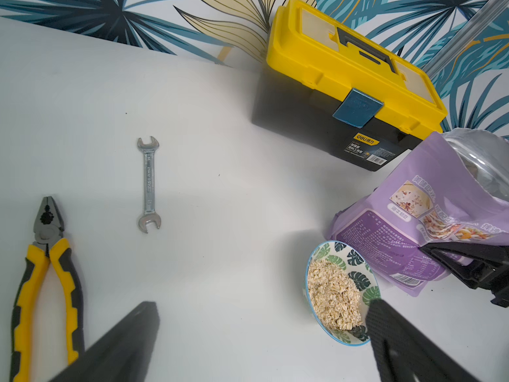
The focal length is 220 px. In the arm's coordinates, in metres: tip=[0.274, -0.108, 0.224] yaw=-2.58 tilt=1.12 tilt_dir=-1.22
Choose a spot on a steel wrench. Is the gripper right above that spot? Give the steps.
Steel wrench: at (149, 216)
Where the gripper would land: (190, 332)
Offset right in the image ≈ -0.076 m
Offset up in the image ≈ 0.123 m
Image right, in the arm's axes = (cos(yaw), sin(yaw)) = (cos(-2.58), sin(-2.58)) = (-0.846, -0.533)
Image up, in the arm's axes = (-sin(yaw), cos(yaw)) = (0.533, -0.846)
Move = offset right · image right + offset up · image up = -0.076 · (-0.846, -0.533) + 0.123 · (0.533, -0.846) = (0.130, -0.064) m
Goal = tip + move = (0.274, -0.108) + (0.130, -0.064) = (0.404, -0.172) m
Length of the move = √(0.130² + (-0.064)²) = 0.145 m
Lined up (within 0.02 m)? 0.145 ≥ 0.02, so no
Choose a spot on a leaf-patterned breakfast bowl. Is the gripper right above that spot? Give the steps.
Leaf-patterned breakfast bowl: at (335, 251)
Where the gripper would land: (190, 332)
Offset right in the image ≈ 0.188 m
Offset up in the image ≈ 0.098 m
Image right, in the arm's axes = (cos(yaw), sin(yaw)) = (cos(-2.58), sin(-2.58)) = (-0.846, -0.533)
Image up, in the arm's axes = (-sin(yaw), cos(yaw)) = (0.533, -0.846)
Move = offset right · image right + offset up · image up = 0.188 · (-0.846, -0.533) + 0.098 · (0.533, -0.846) = (-0.107, -0.183) m
Goal = tip + move = (0.274, -0.108) + (-0.107, -0.183) = (0.167, -0.291) m
Length of the move = √((-0.107)² + (-0.183)²) = 0.212 m
Lined up (within 0.02 m)? 0.212 ≥ 0.02, so no
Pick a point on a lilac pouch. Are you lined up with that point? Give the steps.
Lilac pouch: at (429, 204)
Where the gripper would land: (190, 332)
Offset right in the image ≈ 0.234 m
Offset up in the image ≈ 0.118 m
Image right, in the arm's axes = (cos(yaw), sin(yaw)) = (cos(-2.58), sin(-2.58)) = (-0.846, -0.533)
Image up, in the arm's axes = (-sin(yaw), cos(yaw)) = (0.533, -0.846)
Move = offset right · image right + offset up · image up = 0.234 · (-0.846, -0.533) + 0.118 · (0.533, -0.846) = (-0.135, -0.225) m
Goal = tip + move = (0.274, -0.108) + (-0.135, -0.225) = (0.139, -0.333) m
Length of the move = √((-0.135)² + (-0.225)²) = 0.262 m
Lined up (within 0.02 m)? 0.262 ≥ 0.02, so no
